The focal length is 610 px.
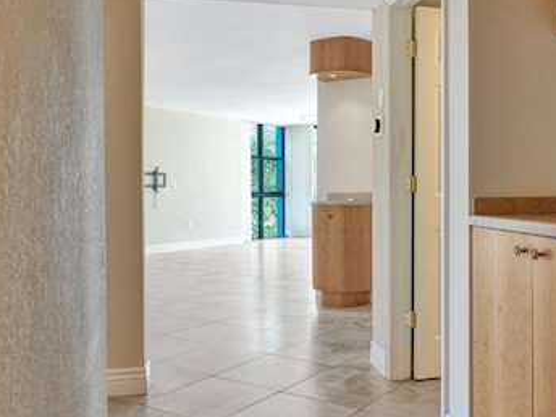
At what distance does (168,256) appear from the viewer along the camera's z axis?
31.9 ft

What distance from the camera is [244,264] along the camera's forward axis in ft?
28.2

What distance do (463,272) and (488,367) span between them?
385mm

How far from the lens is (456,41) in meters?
2.26

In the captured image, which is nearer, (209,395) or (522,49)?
(522,49)

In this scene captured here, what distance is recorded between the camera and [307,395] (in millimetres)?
3092

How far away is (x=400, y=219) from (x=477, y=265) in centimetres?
105

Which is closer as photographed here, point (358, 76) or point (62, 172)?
point (62, 172)

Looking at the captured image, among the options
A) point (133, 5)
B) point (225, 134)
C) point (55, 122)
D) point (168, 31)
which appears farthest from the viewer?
point (225, 134)

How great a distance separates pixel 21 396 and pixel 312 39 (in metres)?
4.53

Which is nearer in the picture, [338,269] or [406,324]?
[406,324]

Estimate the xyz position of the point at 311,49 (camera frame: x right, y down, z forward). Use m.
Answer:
(0.30, -1.43, 5.42)

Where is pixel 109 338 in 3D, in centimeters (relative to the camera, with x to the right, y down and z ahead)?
(-81, 63, 317)

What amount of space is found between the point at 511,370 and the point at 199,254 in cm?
827

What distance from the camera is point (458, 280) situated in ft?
7.67

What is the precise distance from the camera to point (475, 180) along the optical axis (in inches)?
84.7

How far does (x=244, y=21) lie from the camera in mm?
4700

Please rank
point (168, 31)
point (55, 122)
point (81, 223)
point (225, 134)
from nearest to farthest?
point (55, 122), point (81, 223), point (168, 31), point (225, 134)

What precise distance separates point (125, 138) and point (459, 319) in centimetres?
183

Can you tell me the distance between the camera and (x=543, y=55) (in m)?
2.14

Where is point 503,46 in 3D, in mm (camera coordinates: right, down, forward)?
(826, -597, 2129)

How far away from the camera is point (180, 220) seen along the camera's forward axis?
1063 centimetres

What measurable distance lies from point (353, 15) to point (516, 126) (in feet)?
8.47
